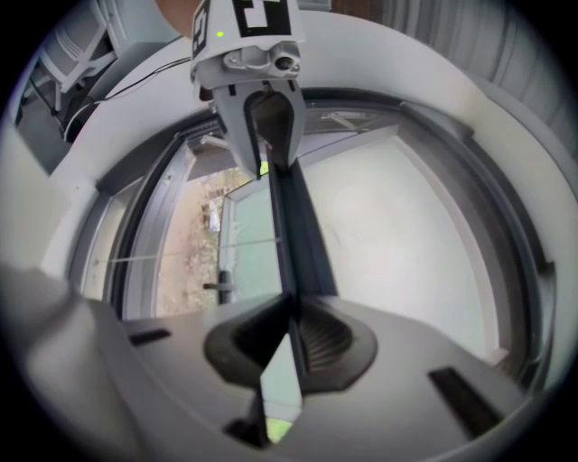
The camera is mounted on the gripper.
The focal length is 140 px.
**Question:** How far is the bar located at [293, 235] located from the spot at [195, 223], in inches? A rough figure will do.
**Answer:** My estimate is 75 inches.

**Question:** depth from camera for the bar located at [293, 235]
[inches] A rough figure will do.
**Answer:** It's 5 inches away.

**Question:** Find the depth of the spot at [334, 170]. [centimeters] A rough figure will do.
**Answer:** 44 centimeters or so.

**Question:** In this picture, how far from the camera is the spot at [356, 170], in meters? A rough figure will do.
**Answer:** Approximately 0.41 meters.

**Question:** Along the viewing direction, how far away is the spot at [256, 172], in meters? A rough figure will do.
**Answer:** That's 0.14 meters.

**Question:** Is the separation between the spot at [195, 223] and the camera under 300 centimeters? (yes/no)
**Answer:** Yes

